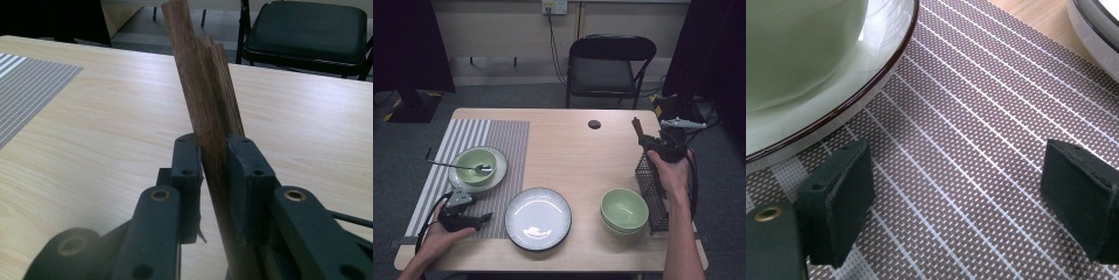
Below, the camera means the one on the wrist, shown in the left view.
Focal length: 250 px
What distance is the spot at [274, 93] from the camera at? Answer in a sentence.
Answer:
I'd say 37.2cm.
How far into the scene is the chair @ [303, 29], counting from the camera? Tell me briefly.
Answer:
Depth: 87.6cm.
What's nearer the camera in this picture, the spot at [343, 132] or the spot at [48, 33]? Tell me briefly.
Answer:
Closer: the spot at [343, 132]
Please report the distance between the lens and the spot at [148, 201]. Answer in a sentence.
Answer:
It's about 6.9cm away.
